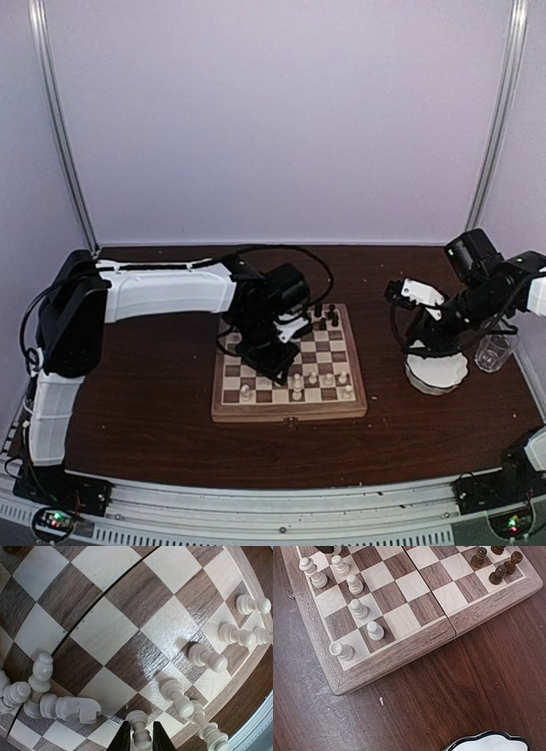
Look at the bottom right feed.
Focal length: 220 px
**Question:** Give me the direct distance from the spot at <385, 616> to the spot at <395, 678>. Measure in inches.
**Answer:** My estimate is 2.7 inches.

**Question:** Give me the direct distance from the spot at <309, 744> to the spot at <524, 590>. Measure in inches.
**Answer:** My estimate is 12.6 inches.

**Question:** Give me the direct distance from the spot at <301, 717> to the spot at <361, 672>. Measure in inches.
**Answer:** My estimate is 4.1 inches.

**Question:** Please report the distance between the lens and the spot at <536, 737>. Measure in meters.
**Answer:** Approximately 0.222 meters.

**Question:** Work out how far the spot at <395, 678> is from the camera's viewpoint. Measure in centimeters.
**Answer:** I'd say 23.8 centimeters.

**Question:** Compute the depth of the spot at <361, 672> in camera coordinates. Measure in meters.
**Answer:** Depth: 0.214 meters.

